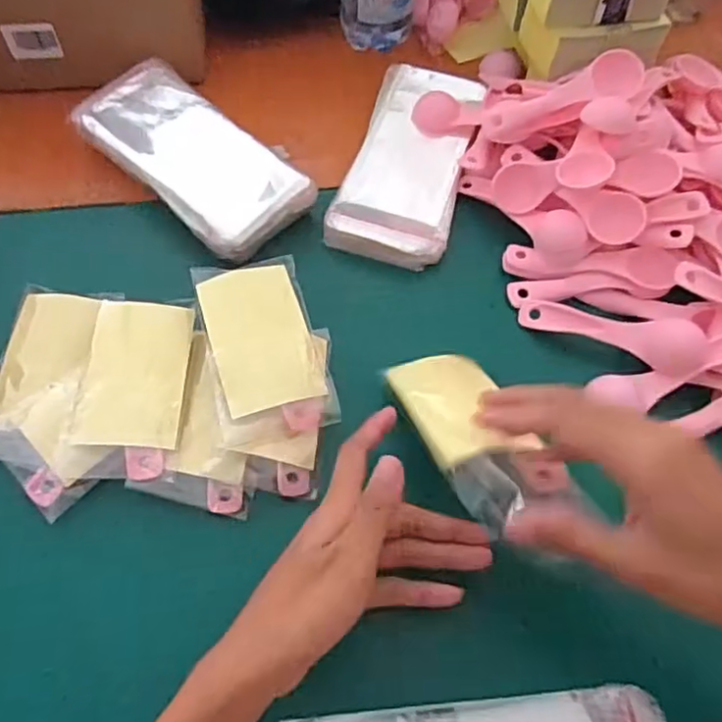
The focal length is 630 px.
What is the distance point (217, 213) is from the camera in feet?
1.390

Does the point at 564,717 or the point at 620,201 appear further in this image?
the point at 620,201

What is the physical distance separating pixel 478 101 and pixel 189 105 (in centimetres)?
23.0

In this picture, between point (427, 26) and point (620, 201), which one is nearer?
point (620, 201)

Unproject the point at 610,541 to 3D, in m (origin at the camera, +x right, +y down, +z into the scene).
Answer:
(0.101, 0.072, 0.266)

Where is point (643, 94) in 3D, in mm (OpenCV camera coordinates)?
(195, -186, 433)

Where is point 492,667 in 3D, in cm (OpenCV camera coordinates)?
(6.9, 16.0, 34.9)

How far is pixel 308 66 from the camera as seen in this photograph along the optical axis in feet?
1.816

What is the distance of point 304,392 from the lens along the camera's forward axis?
375 mm

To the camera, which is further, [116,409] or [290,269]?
[290,269]

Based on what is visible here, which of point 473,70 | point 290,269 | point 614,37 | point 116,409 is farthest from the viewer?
point 473,70

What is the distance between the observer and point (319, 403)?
0.377 meters

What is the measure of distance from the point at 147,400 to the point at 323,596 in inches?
6.43

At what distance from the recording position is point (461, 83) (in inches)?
20.02

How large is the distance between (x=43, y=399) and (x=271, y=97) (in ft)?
1.043

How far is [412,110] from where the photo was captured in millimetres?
501

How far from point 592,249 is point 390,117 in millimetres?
191

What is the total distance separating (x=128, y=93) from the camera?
0.464 m

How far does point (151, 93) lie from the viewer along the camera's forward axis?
1.529ft

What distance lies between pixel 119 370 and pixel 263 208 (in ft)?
0.474

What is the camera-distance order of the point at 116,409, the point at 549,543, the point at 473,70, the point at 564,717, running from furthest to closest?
the point at 473,70, the point at 116,409, the point at 564,717, the point at 549,543

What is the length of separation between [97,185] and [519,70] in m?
0.375

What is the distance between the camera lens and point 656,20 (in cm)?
46.9
